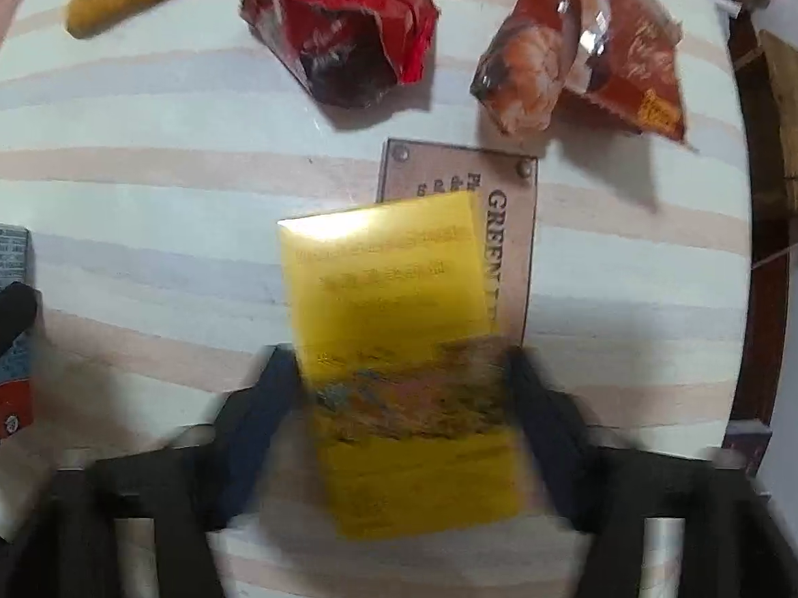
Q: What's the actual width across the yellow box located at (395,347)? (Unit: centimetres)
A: 5.5 cm
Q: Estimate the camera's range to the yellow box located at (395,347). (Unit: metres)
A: 0.114 m
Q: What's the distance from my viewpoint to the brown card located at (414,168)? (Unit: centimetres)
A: 13.1 cm
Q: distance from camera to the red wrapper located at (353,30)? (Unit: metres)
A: 0.103 m
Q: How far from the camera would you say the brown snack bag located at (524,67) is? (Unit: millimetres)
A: 109 mm
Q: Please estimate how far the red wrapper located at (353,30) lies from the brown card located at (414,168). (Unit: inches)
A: 1.9 in
